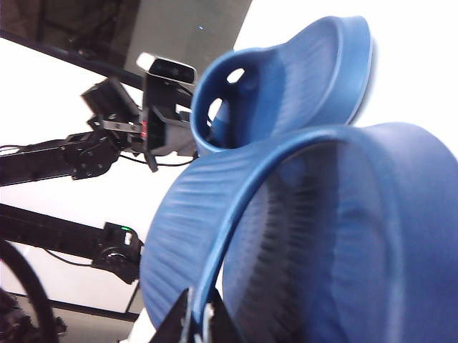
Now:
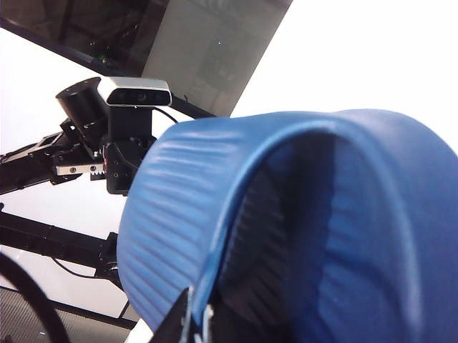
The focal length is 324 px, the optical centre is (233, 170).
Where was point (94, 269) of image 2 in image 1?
[91, 260]
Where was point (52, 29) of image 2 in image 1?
[29, 28]
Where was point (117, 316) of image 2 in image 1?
[123, 311]
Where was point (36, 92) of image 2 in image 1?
[15, 91]
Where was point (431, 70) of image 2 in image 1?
[407, 13]
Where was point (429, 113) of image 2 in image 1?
[408, 56]
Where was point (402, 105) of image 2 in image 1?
[380, 54]
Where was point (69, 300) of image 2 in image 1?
[72, 298]
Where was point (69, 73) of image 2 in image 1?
[46, 68]
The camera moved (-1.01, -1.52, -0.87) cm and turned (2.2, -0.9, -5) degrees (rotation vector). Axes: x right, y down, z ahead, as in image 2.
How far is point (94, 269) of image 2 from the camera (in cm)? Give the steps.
Same point in image 1: (91, 260)
Lens distortion: small
With the camera's turn undone = (91, 260) rotated by (-2.2, 0.9, 5) degrees = (88, 260)
Disparity in y = 260 - 269 = -9 px, too small to triangulate
Depth by eye ~ 59.6 cm
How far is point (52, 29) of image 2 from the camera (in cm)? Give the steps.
Same point in image 1: (29, 28)
Lens distortion: small
With the camera's turn undone = (29, 28) rotated by (-2.2, 0.9, 5) degrees = (52, 27)
Disparity in y = 27 - 29 = -2 px, too small to triangulate
Depth by eye ~ 332.1 cm
